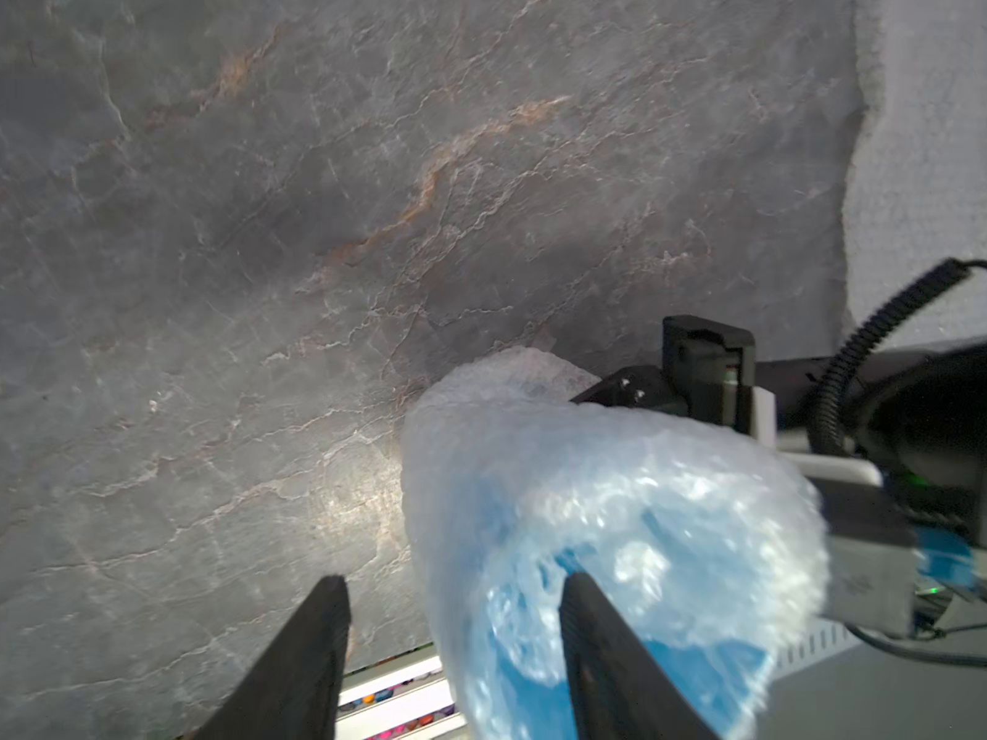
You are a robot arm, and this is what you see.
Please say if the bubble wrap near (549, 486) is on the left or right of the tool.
right
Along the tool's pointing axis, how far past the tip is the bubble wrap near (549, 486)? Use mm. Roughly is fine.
~12 mm
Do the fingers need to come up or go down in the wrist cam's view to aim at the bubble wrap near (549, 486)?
up
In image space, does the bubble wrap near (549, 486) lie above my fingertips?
yes
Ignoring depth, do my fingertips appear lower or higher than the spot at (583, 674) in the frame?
higher
